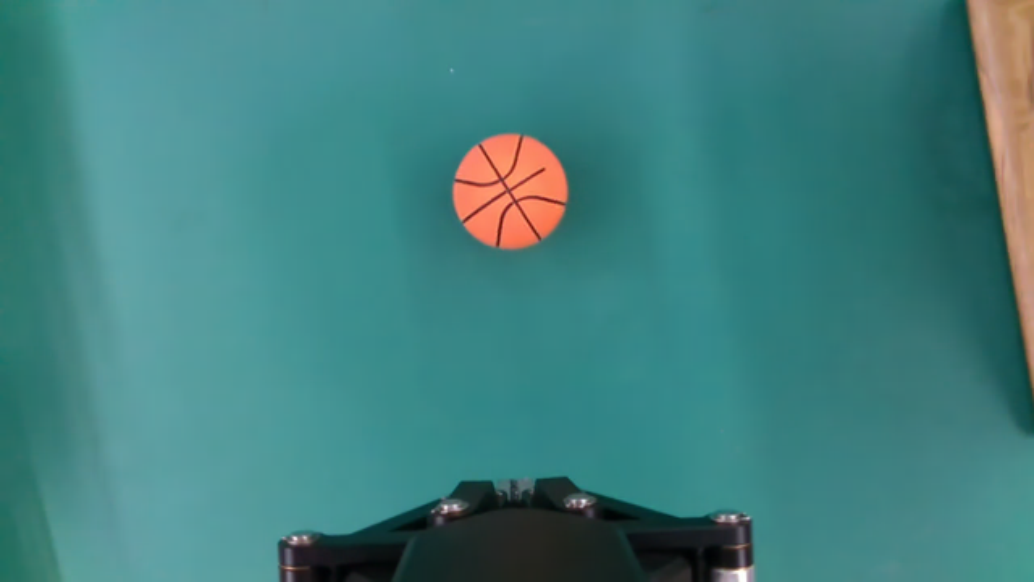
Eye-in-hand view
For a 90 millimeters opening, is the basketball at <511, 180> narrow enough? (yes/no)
Yes
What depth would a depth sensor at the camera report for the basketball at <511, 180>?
364 millimeters
